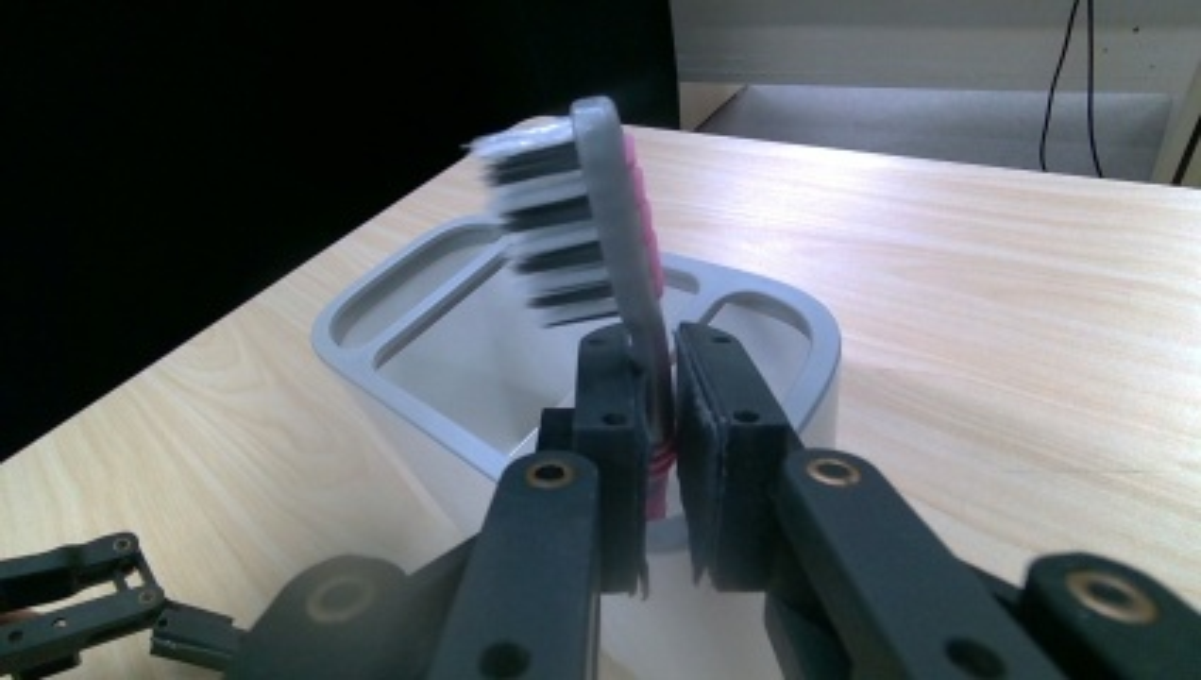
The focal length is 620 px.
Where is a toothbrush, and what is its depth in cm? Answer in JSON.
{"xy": [565, 174], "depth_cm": 8.9}
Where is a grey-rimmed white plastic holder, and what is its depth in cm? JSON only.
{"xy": [431, 338], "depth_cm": 18.9}
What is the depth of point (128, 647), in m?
0.256
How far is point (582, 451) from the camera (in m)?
0.078
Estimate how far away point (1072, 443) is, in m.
0.221
